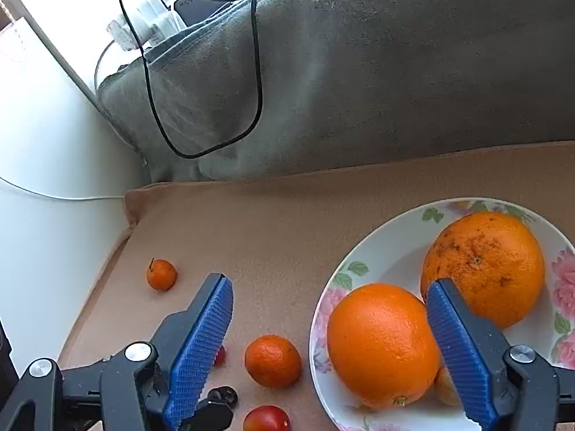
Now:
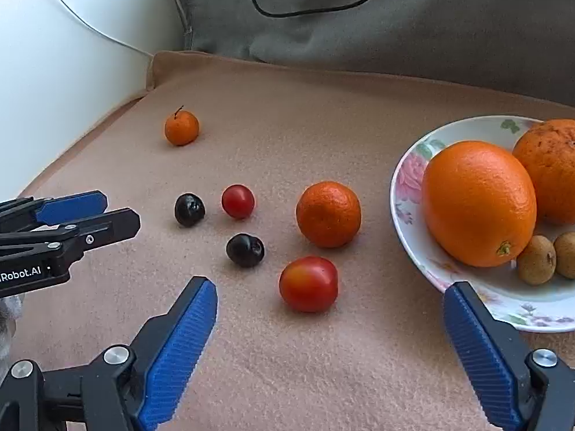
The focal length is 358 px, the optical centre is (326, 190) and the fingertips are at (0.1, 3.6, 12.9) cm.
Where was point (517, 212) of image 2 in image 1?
[407, 364]
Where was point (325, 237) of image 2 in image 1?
[271, 385]
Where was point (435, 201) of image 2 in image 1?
[335, 361]
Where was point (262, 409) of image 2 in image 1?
out of view
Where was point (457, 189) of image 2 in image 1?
[349, 350]
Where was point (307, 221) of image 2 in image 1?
[253, 375]
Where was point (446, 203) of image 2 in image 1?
[344, 362]
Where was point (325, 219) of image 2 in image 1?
[265, 374]
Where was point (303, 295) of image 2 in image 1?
out of view
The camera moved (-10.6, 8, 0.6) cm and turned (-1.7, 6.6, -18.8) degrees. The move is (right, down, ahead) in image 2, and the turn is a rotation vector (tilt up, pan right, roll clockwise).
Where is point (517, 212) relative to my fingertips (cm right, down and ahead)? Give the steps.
Match in image 1: (407, 364)
Lens distortion: too large to triangulate
Depth ≈ 15.7 cm
Right of the camera ≈ 9.3 cm
Down from the camera ≈ 1.1 cm
From the fingertips = (right, down, depth) − fingertips = (9.3, 1.1, 15.7) − (0.1, 3.6, 12.9) = (9.2, -2.5, 2.8) cm
Between the fingers? no
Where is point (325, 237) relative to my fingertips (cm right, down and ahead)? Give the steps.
Match in image 1: (271, 385)
Lens distortion: too large to triangulate
Depth ≈ 21.7 cm
Right of the camera = (x − centre x) × depth / focal length = (325 − 326) × 21.7 / 358 = -0.1 cm
Down from the camera = (y − centre y) × depth / focal length = (237 − 190) × 21.7 / 358 = 2.8 cm
From the fingertips = (right, down, depth) − fingertips = (-0.1, 2.8, 21.7) − (0.1, 3.6, 12.9) = (-0.2, -0.8, 8.8) cm
Between the fingers? no
